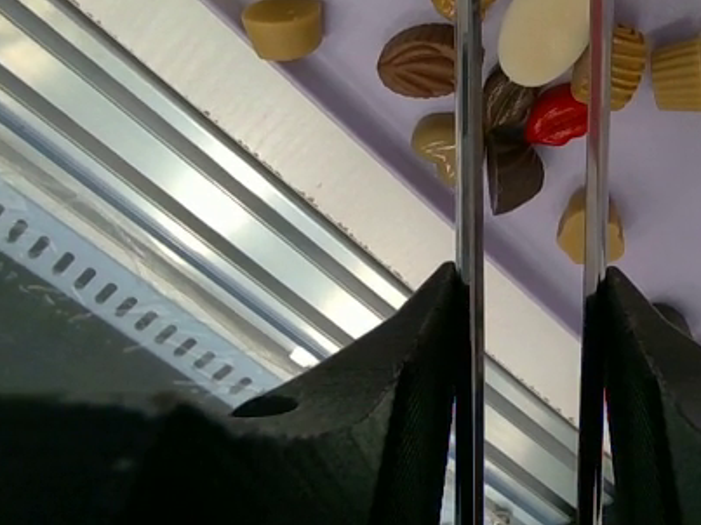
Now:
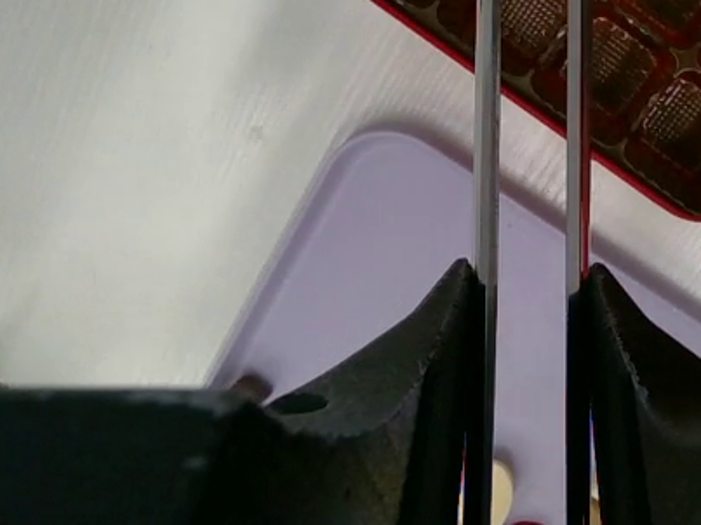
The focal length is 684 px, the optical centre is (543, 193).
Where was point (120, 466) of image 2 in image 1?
on the gripper
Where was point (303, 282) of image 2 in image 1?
out of view
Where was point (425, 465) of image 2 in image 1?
on the gripper
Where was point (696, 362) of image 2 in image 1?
on the gripper
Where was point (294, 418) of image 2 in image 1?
on the gripper
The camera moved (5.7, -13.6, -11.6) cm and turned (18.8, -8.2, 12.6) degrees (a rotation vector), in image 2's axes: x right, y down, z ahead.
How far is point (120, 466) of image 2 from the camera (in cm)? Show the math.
Same point in image 1: it moves with the camera, so can't triangulate
Estimated depth ~ 3.2 cm
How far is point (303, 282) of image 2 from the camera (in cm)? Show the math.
Same point in image 1: out of view, so can't triangulate
Estimated depth ~ 33.7 cm
